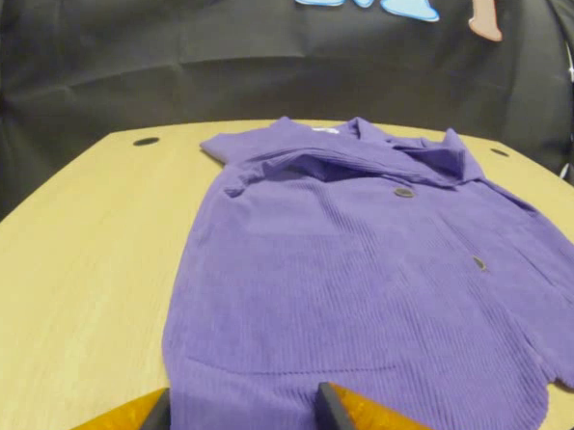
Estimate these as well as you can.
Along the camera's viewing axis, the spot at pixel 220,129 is 689 millimetres out.
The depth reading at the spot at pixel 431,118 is 847 millimetres.
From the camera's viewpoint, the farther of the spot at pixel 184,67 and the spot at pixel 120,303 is the spot at pixel 184,67.
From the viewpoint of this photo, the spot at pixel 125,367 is 146 millimetres away.
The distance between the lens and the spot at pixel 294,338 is 178 millimetres.
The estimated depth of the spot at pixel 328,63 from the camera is 739 millimetres.
